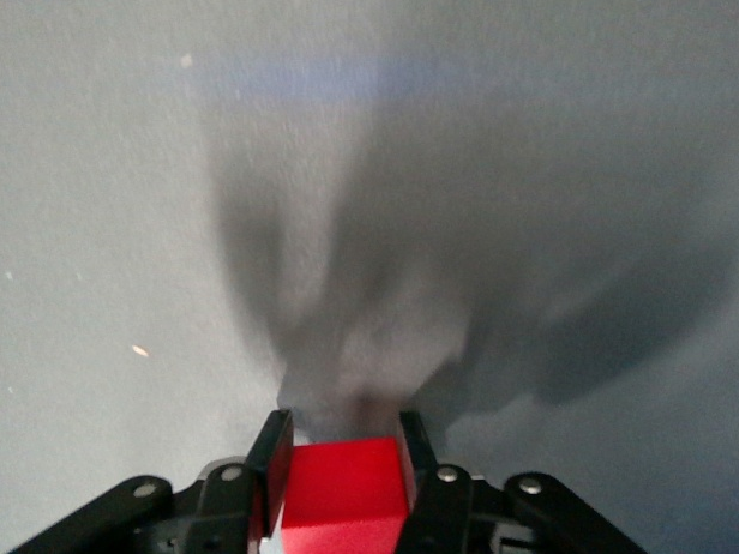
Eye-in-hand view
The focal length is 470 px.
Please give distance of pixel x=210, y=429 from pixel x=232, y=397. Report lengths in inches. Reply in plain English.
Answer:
Just about 0.8 inches.
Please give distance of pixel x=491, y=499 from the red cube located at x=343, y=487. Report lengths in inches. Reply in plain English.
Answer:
Just about 1.7 inches.
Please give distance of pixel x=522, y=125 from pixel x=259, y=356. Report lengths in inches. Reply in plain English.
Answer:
Just about 3.9 inches.
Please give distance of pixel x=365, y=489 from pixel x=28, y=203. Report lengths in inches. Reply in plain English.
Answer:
Just about 4.9 inches.
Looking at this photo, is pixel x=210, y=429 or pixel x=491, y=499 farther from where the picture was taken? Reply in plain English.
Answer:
It would be pixel x=210, y=429.
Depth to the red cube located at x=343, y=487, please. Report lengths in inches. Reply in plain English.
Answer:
Somewhere near 5.2 inches.
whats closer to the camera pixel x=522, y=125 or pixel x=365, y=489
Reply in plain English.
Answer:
Pixel x=522, y=125 is nearer the lens.
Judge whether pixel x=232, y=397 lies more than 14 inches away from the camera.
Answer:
no
